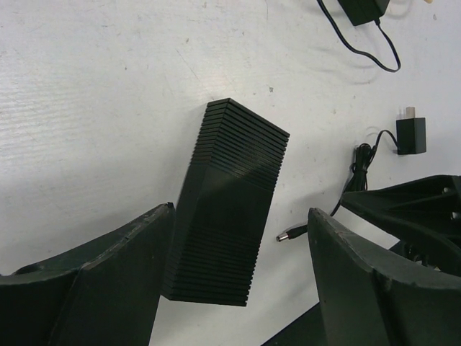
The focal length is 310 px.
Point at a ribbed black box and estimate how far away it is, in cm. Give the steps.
Pixel: (240, 147)
Edges: (199, 302), (248, 109)
Apparent size = sqrt((248 - 199)**2 + (302 - 109)**2) = 199 px
Physical size ~ 13.7 cm
Depth = focal length * physical size / apparent size = 310 * 13.7 / 199 = 21.3 cm
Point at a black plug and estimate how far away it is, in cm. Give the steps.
Pixel: (410, 125)
Edges: (396, 131), (425, 130)
Apparent size = sqrt((425 - 396)**2 + (131 - 130)**2) = 29 px
Physical size ~ 3.8 cm
Depth = focal length * physical size / apparent size = 310 * 3.8 / 29 = 40.6 cm
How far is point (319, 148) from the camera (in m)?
0.322
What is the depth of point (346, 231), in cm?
10.9
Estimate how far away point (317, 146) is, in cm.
32.0
